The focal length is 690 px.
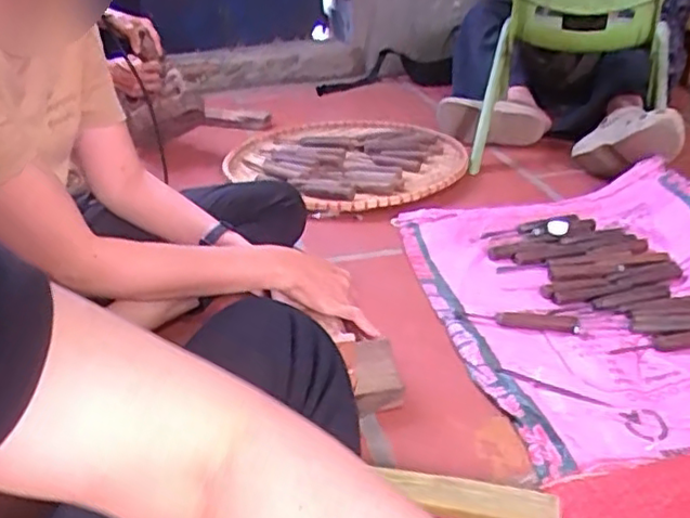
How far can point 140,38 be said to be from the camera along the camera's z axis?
139.5cm

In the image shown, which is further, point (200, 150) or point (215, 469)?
point (200, 150)

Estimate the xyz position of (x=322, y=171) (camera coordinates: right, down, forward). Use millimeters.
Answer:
(-46, -174, 1375)

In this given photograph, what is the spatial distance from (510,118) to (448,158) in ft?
0.612

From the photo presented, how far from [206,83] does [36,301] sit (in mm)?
1696

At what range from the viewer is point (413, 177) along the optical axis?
131.7 centimetres

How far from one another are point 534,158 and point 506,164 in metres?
0.066

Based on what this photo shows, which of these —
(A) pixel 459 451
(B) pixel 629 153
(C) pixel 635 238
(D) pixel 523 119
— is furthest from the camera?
(D) pixel 523 119

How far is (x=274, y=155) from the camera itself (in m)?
1.432

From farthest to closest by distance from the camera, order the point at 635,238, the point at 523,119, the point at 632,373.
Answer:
the point at 523,119, the point at 635,238, the point at 632,373

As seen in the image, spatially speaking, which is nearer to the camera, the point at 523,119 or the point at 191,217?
the point at 191,217

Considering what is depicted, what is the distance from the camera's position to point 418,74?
1787mm

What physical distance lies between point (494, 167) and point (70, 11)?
85.5cm

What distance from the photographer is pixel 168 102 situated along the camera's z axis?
55.47 inches

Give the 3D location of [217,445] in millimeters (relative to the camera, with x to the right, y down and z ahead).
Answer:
(-54, 78, 288)

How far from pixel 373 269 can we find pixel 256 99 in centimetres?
85.7

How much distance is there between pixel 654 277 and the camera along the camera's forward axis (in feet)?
3.251

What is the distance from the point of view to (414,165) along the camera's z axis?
133.8 centimetres

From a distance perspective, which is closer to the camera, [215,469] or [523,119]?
[215,469]

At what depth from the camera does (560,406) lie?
2.565 ft

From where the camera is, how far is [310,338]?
45.4cm

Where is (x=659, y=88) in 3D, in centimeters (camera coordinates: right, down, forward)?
(63.0, -34.2, 140.4)

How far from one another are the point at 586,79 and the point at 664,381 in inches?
34.43
